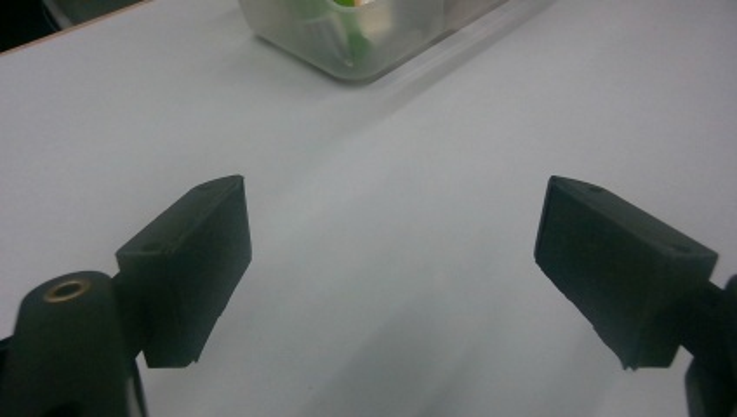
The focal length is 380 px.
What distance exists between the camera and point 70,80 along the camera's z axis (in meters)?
0.271

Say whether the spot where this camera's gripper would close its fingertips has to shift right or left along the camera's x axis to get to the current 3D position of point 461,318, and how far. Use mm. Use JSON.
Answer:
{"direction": "right", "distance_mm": 30}

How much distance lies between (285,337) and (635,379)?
0.119 m

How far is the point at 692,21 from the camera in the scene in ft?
0.888

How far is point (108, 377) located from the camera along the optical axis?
0.050 meters

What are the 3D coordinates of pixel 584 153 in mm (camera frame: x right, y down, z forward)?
(110, -28, 192)

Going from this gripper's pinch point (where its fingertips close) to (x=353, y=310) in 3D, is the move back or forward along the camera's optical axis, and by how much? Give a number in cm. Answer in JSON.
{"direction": "forward", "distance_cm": 3.7}

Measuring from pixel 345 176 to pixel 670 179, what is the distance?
0.509 ft

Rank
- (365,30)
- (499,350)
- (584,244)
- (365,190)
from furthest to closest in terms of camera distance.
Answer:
(365,30) → (365,190) → (499,350) → (584,244)

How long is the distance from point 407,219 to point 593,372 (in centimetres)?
8.9

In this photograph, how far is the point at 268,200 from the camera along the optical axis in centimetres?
18.4

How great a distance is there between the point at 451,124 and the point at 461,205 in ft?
0.199

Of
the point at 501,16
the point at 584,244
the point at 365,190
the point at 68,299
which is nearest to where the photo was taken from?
the point at 68,299

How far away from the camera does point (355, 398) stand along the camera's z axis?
4.88 inches

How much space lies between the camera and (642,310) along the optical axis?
0.232 feet

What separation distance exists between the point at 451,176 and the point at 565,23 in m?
0.188

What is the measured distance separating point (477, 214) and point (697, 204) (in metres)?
0.098

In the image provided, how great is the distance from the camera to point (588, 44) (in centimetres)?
26.0

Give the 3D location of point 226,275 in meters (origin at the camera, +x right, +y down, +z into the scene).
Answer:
(-0.034, 0.016, 0.090)

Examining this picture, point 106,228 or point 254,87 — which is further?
point 254,87

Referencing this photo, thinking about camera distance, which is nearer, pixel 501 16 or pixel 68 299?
pixel 68 299

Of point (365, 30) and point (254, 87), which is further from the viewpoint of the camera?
point (254, 87)

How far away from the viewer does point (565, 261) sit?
3.55 inches

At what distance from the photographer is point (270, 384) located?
0.422 feet

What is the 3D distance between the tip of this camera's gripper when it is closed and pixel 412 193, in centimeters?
7.5

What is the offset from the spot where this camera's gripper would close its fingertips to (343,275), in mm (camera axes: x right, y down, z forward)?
(-15, 32, 47)

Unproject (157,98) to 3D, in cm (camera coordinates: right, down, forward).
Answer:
(-14.0, -7.4, 24.9)
